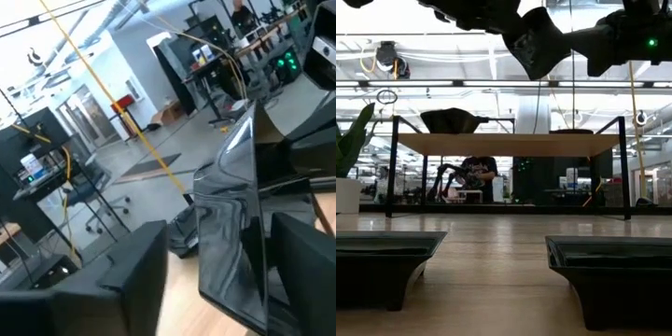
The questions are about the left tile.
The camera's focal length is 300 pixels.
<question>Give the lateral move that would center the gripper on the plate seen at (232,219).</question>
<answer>Right by 0.5 cm.</answer>
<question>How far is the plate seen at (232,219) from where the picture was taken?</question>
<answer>10.6 cm.</answer>
